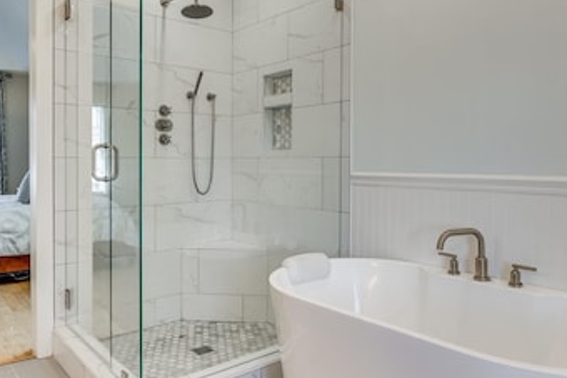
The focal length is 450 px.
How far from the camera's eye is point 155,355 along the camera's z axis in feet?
7.68

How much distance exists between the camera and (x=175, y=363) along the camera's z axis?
2274mm

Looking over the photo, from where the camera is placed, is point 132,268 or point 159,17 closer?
point 132,268

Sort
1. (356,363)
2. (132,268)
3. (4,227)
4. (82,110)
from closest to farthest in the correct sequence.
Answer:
(356,363), (132,268), (82,110), (4,227)

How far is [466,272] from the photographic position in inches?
81.2

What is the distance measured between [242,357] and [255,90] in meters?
1.73

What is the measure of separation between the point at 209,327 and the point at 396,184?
4.70ft

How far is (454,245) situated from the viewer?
6.94ft

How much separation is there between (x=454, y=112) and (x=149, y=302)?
1.87 metres

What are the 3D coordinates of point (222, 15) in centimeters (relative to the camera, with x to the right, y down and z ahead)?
(-45, -127, 320)

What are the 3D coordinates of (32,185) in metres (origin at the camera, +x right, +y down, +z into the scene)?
(-1.45, -0.03, 2.56)

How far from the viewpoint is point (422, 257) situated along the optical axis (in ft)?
7.34

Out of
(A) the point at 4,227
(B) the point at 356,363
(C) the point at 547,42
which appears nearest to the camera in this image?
(B) the point at 356,363

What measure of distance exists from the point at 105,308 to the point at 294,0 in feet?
7.02

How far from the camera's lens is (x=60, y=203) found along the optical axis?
2.63m

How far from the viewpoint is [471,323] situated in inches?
76.2

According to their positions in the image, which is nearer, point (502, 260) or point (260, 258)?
point (502, 260)

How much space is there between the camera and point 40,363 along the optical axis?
99.4 inches

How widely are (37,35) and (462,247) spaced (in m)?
2.52

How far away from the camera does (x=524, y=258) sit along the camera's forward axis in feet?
6.18

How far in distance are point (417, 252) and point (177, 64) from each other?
6.55ft

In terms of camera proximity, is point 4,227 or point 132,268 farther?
point 4,227

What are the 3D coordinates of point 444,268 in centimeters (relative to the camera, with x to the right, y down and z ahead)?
(73, 36, 211)
